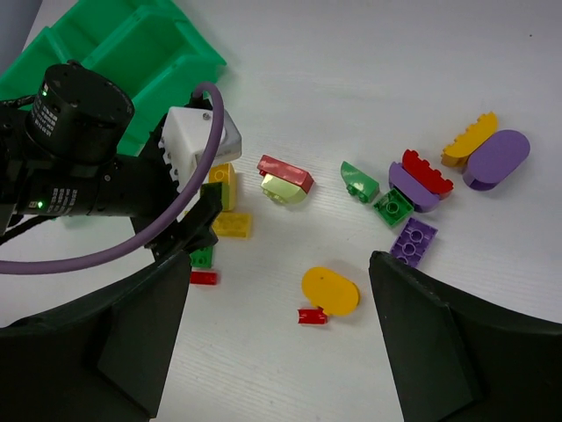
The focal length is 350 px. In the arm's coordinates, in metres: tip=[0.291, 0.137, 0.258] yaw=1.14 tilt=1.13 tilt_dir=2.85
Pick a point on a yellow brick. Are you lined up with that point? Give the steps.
Yellow brick: at (231, 224)
Where the gripper would land, going straight down: (346, 281)
Gap right in the picture ~ -0.142 m
Gap up in the picture ~ 0.074 m
Picture right, in the arm's axes = (cos(yaw), sin(yaw)) = (cos(1.14), sin(1.14)) = (0.418, 0.909)
Picture up, in the arm's axes = (-sin(yaw), cos(yaw)) = (-0.909, 0.418)
Move = gap right * picture right + gap up * picture up = -0.142 * (0.418, 0.909) + 0.074 * (-0.909, 0.418) = (-0.127, -0.098) m
Target = tip + move = (0.291, 0.137) + (-0.127, -0.098) = (0.164, 0.039) m
Distance to move = sqrt((-0.127)**2 + (-0.098)**2) = 0.160 m
Lined up (within 0.02 m)? 0.160 >= 0.02, so no
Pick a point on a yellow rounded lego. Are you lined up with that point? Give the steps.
Yellow rounded lego: at (328, 290)
Where the gripper would land, going straight down: (346, 281)
Gap right in the picture ~ -0.018 m
Gap up in the picture ~ -0.008 m
Picture right, in the arm's axes = (cos(yaw), sin(yaw)) = (cos(1.14), sin(1.14)) = (0.418, 0.909)
Picture up, in the arm's axes = (-sin(yaw), cos(yaw)) = (-0.909, 0.418)
Move = gap right * picture right + gap up * picture up = -0.018 * (0.418, 0.909) + (-0.008) * (-0.909, 0.418) = (0.000, -0.020) m
Target = tip + move = (0.291, 0.137) + (0.000, -0.020) = (0.291, 0.117) m
Distance to move = sqrt(0.000**2 + (-0.020)**2) = 0.02000 m
Lined up (within 0.02 m)? 0.02000 >= 0.02, so no
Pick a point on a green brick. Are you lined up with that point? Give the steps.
Green brick: at (392, 207)
Where the gripper would land, going straight down: (346, 281)
Gap right in the picture ~ 0.053 m
Gap up in the picture ~ 0.081 m
Picture right, in the arm's axes = (cos(yaw), sin(yaw)) = (cos(1.14), sin(1.14)) = (0.418, 0.909)
Picture up, in the arm's axes = (-sin(yaw), cos(yaw)) = (-0.909, 0.418)
Move = gap right * picture right + gap up * picture up = 0.053 * (0.418, 0.909) + 0.081 * (-0.909, 0.418) = (-0.051, 0.082) m
Target = tip + move = (0.291, 0.137) + (-0.051, 0.082) = (0.240, 0.219) m
Distance to move = sqrt((-0.051)**2 + 0.082**2) = 0.097 m
Lined up (within 0.02 m)? 0.097 >= 0.02, so no
